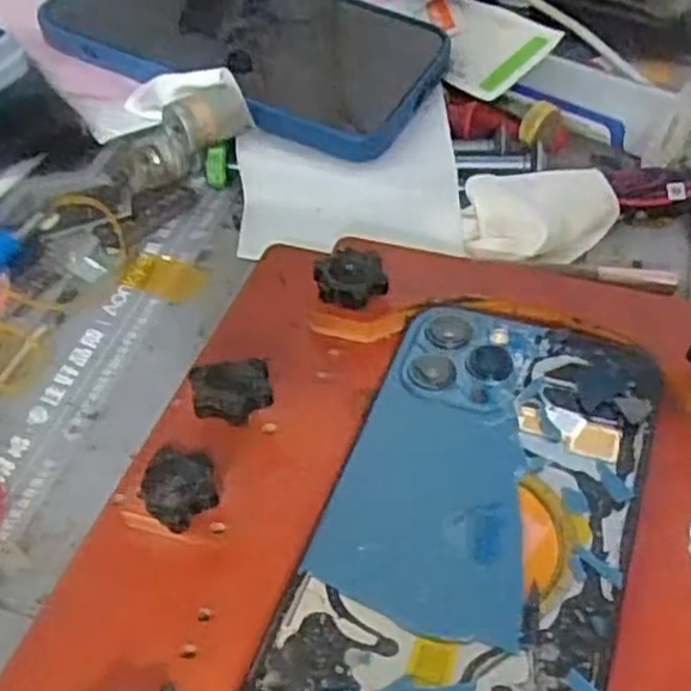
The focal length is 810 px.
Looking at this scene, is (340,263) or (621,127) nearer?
(340,263)

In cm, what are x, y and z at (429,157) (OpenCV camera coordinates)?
(3.4, -7.2, 32.6)

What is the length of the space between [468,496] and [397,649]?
0.05 m

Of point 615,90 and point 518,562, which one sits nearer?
point 518,562

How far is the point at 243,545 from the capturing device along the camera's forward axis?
212 millimetres

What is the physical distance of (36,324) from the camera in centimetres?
28.0

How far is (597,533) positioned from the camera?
0.20 metres

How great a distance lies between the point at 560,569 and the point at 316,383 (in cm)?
9.6

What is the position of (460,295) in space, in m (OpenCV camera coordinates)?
(0.038, -0.015, 0.265)

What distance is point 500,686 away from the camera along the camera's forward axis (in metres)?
0.17

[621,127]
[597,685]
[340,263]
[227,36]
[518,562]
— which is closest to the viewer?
[597,685]

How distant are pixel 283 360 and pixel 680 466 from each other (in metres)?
0.12

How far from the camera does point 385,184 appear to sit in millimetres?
321

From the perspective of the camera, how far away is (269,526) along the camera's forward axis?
216 mm

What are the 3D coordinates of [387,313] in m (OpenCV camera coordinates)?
(0.014, -0.009, 0.260)

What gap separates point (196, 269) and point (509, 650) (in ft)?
0.60

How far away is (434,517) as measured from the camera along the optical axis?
0.21m

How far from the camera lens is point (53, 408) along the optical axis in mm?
257

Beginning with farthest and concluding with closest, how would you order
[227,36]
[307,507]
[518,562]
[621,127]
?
1. [227,36]
2. [621,127]
3. [307,507]
4. [518,562]

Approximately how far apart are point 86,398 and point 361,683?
13.5 centimetres

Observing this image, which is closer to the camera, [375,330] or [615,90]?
[375,330]

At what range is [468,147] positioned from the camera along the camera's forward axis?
0.34 metres

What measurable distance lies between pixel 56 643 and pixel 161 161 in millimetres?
194
